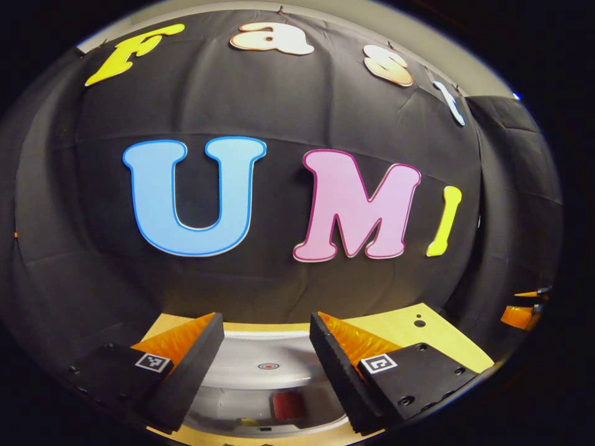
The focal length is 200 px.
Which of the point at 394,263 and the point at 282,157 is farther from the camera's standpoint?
the point at 394,263

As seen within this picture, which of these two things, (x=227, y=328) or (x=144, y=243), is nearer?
(x=144, y=243)

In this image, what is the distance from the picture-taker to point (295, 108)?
0.376 meters

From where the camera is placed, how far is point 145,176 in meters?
0.347

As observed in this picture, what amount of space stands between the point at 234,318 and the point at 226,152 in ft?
1.822

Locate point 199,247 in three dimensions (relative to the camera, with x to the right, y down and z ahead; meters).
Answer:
(-0.236, 0.067, 0.437)

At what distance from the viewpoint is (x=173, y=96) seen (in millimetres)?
299

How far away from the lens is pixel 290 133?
39.5cm

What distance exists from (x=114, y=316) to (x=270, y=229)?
78.0cm

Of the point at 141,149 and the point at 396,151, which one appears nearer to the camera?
the point at 141,149

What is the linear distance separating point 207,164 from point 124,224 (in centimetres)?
29.4

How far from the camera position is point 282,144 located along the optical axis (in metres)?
0.399

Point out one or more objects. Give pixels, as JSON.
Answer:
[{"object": "raised lid", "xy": [243, 371]}]

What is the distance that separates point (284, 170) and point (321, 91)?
246 mm

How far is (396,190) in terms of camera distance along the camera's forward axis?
0.490m

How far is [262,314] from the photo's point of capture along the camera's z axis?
0.562 meters

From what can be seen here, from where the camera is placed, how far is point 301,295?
0.554 metres

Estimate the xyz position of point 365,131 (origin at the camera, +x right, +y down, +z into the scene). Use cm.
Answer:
(17.8, -25.7, 42.5)
